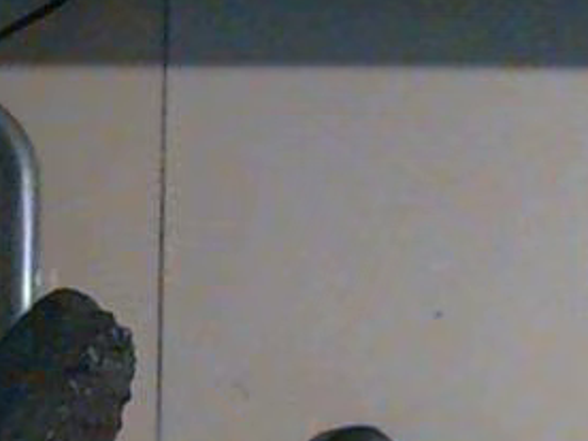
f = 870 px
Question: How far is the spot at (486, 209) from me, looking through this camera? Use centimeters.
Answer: 65.0

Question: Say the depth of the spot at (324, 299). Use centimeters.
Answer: 64.0

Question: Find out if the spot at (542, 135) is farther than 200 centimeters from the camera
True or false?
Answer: false

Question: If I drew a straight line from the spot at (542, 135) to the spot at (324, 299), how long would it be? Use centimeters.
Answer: 20.6

